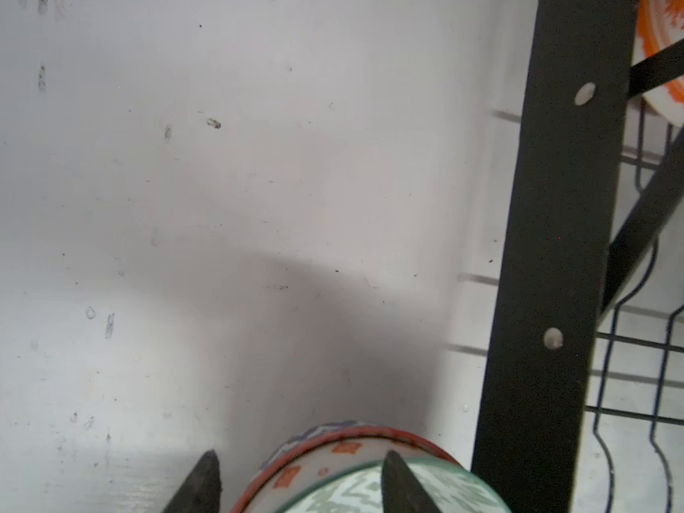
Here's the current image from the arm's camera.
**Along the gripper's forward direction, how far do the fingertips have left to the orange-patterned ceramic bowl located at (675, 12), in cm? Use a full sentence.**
Along where the gripper points, the separation between its tips and the orange-patterned ceramic bowl located at (675, 12) is 12.6cm.

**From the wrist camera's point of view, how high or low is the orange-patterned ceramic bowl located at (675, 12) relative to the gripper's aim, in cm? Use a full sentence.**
In the wrist camera image, the vertical offset of the orange-patterned ceramic bowl located at (675, 12) from the gripper's pointing line is 12.2cm up.

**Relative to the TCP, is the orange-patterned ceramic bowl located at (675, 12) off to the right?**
yes

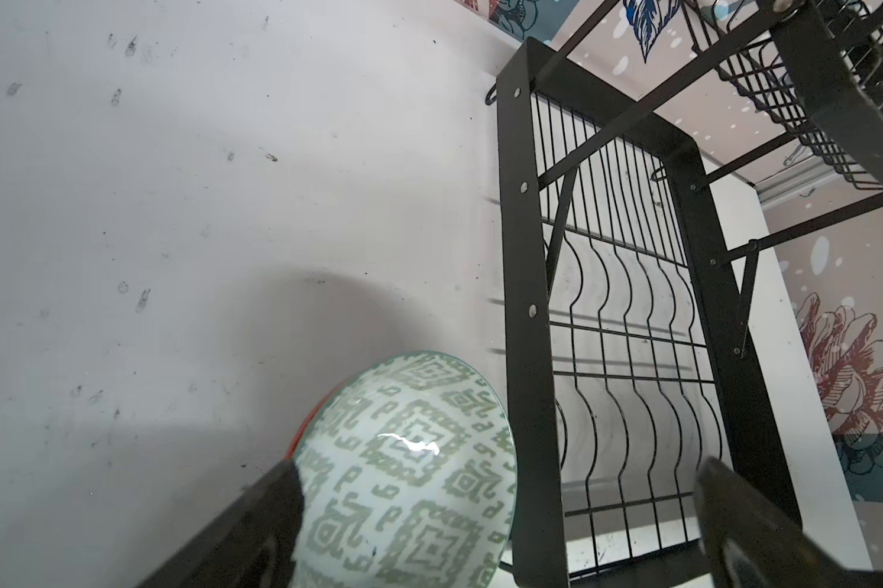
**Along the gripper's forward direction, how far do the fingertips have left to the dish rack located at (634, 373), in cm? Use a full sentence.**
Along where the gripper points, the separation between its tips and the dish rack located at (634, 373) is 22.9cm.

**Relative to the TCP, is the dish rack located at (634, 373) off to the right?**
yes

